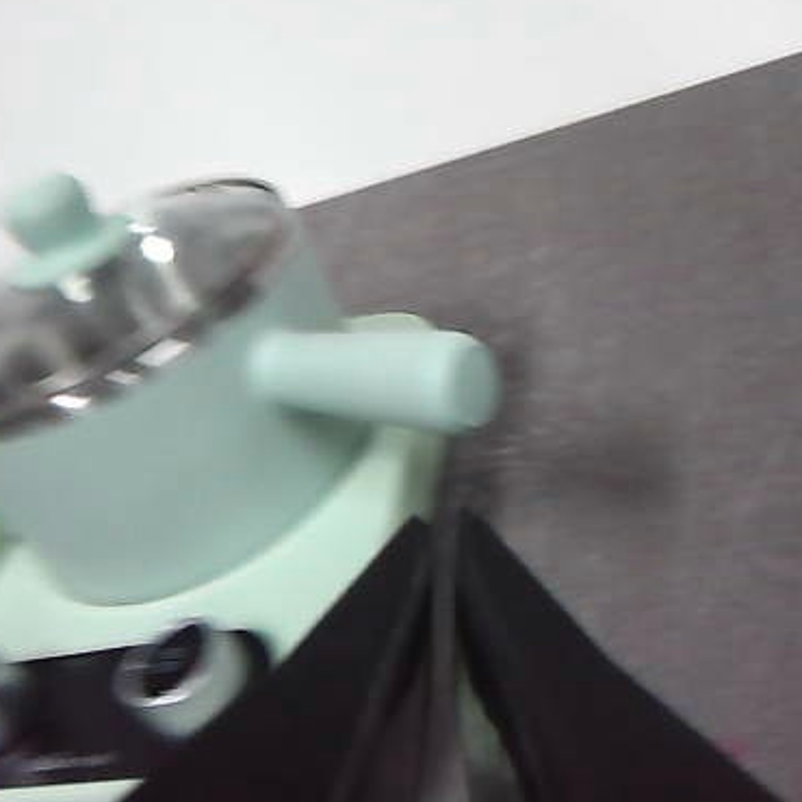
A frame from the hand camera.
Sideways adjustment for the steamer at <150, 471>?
Maybe 3.7 in to the left.
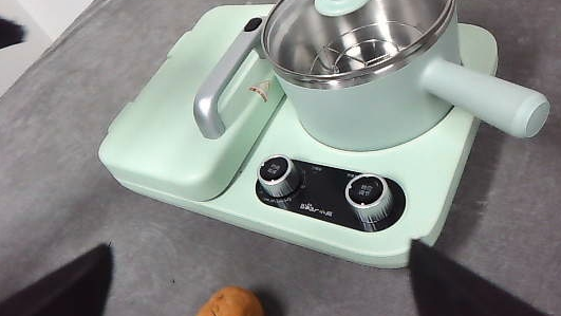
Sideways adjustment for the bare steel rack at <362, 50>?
Maybe 3.2 in to the right.
